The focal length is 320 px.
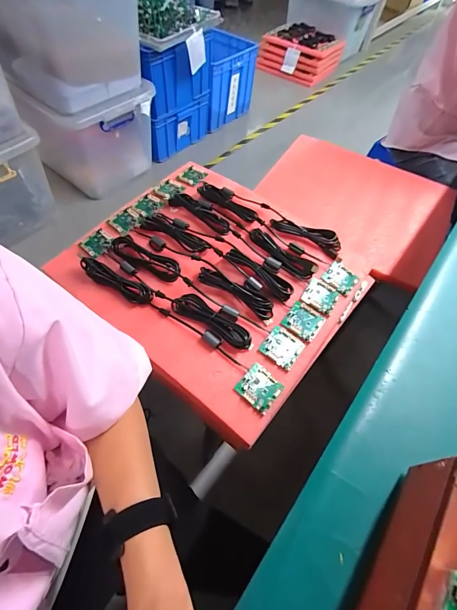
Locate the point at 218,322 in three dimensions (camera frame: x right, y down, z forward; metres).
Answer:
(-0.018, 0.029, 0.527)

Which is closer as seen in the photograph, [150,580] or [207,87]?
[150,580]

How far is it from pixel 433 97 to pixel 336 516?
1120 mm

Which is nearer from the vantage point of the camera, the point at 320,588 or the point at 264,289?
the point at 320,588

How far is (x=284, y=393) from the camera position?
1.688ft

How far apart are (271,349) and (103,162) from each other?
131.4 centimetres

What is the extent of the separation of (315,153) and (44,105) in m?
1.050

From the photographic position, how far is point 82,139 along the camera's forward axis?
1312mm

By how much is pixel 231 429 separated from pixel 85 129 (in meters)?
1.325

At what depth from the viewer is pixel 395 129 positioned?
1071 mm

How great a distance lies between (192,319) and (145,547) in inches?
12.79

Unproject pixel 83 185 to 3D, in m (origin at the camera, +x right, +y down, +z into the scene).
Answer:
(-0.716, -0.589, 1.525)

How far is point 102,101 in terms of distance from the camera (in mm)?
1185

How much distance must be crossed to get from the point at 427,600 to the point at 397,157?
3.923 ft

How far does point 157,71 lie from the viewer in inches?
55.44

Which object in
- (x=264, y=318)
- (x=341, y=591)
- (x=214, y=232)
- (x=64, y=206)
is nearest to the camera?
(x=341, y=591)

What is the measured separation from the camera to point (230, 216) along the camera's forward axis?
671 mm

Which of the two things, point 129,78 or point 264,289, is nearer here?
point 264,289

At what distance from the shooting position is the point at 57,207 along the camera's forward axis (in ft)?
5.356

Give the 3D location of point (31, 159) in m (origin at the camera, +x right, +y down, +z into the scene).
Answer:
(-0.743, -0.548, 1.159)

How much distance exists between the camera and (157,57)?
134.6cm

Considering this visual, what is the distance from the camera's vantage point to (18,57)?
1168 mm

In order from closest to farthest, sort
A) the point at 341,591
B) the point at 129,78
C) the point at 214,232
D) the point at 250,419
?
the point at 341,591 < the point at 250,419 < the point at 214,232 < the point at 129,78
